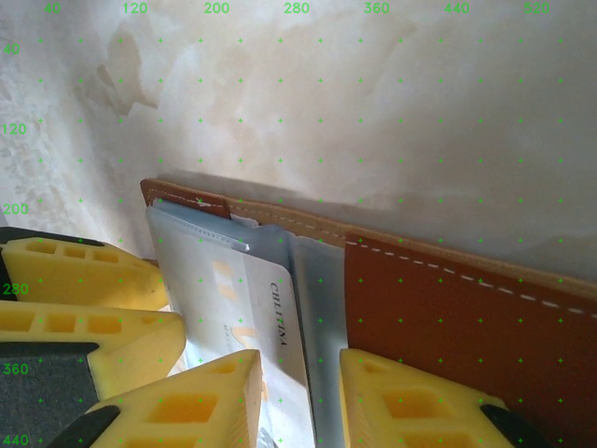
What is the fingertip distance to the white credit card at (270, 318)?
Approximately 1.5 centimeters.

